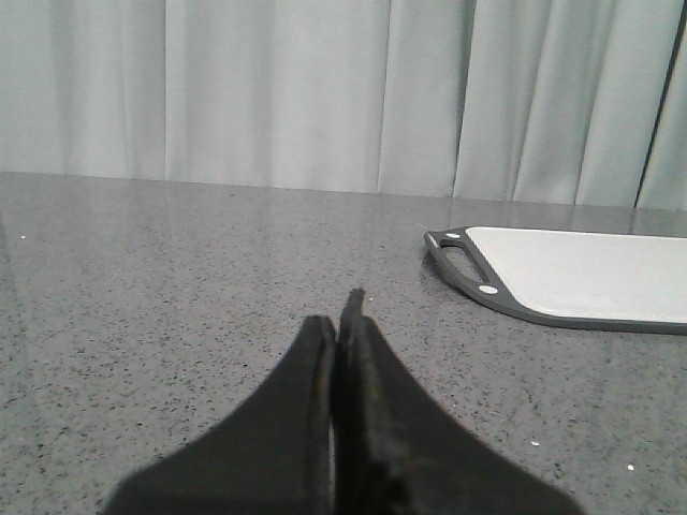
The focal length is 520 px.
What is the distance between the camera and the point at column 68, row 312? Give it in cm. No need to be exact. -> 37 cm
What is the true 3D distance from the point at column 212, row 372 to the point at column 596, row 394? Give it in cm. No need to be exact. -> 23 cm
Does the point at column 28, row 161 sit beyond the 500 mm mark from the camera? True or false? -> True
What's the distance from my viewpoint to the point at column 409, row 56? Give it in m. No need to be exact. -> 0.72 m
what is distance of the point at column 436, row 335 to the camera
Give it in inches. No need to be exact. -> 15 in
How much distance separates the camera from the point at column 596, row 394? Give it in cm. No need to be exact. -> 31 cm
